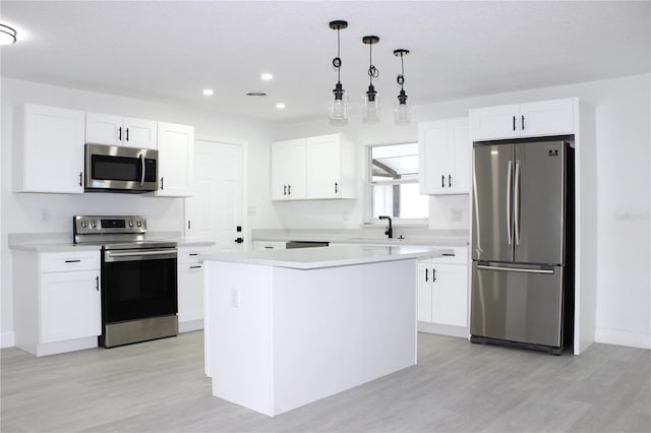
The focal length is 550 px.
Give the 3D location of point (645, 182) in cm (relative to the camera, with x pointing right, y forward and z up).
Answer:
(277, 475, 30)

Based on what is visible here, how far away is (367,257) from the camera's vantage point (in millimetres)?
3227

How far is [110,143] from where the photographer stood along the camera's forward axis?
201 inches

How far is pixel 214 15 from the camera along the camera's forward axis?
3.35 metres

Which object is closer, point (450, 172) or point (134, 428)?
point (134, 428)

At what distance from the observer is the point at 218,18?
340 centimetres

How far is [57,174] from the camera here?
188 inches

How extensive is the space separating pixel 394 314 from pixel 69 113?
10.9 feet

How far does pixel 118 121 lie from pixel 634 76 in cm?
468

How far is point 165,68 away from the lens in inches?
177

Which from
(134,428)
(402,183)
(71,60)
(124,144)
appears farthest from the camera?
(402,183)

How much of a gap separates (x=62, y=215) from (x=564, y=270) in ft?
14.7

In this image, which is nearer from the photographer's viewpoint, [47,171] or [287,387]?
[287,387]

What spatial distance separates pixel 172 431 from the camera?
2.86 meters

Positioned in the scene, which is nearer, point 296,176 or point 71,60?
point 71,60

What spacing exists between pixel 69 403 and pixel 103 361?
1.01 m

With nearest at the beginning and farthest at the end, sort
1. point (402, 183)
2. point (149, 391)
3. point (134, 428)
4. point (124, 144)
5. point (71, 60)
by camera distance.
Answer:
point (134, 428)
point (149, 391)
point (71, 60)
point (124, 144)
point (402, 183)

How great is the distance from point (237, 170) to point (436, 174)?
8.18 feet

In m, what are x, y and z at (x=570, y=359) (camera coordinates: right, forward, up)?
(1.96, 4.39, -1.15)

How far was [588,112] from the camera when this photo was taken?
4.80m

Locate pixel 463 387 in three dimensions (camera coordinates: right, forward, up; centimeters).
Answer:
(91, 362, -113)

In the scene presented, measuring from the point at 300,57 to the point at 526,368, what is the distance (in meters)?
2.91

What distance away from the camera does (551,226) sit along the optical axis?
179 inches
